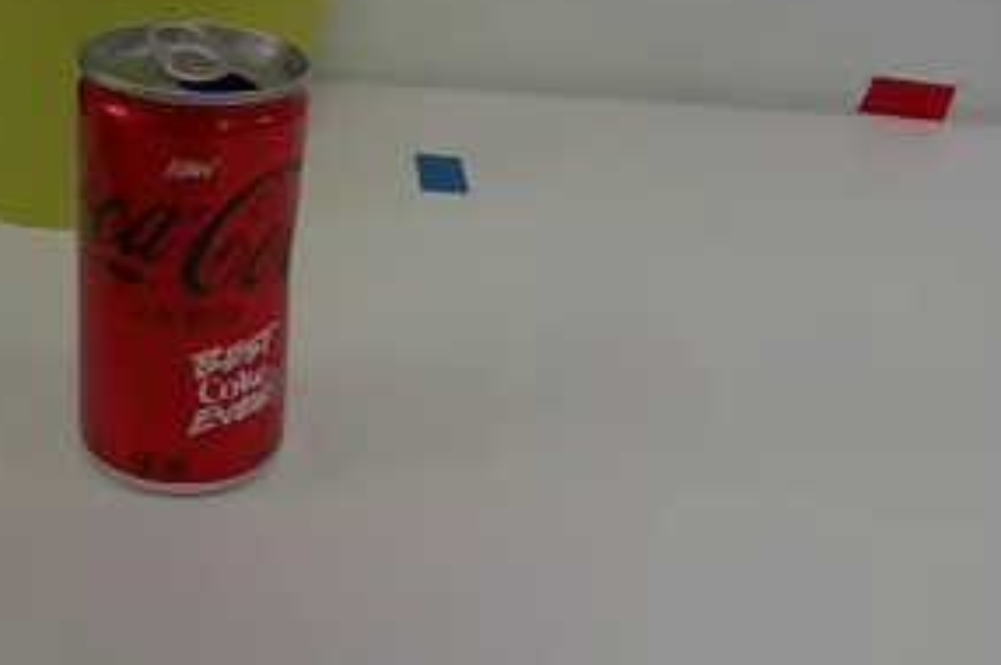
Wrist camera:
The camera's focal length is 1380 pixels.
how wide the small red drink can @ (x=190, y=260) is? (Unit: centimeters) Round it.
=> 5
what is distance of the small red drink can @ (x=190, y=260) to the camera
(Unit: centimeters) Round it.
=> 30
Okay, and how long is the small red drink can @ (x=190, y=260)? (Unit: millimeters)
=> 111
